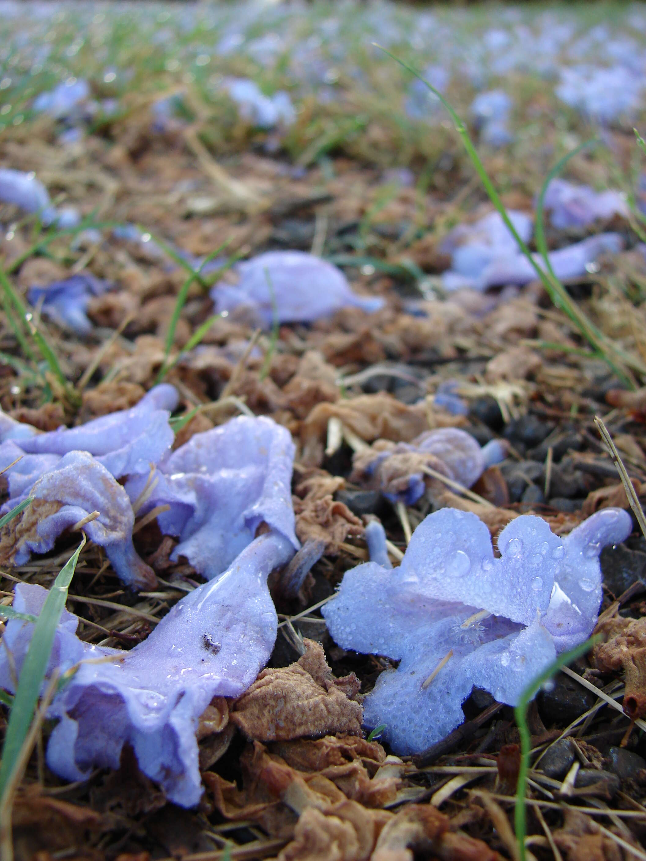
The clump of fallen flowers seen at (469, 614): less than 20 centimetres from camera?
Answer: yes
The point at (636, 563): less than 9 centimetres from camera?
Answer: no
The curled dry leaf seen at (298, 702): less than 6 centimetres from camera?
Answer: no
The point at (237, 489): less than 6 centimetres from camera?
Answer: no
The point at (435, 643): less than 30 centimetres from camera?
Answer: yes
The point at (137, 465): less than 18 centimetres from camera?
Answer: yes
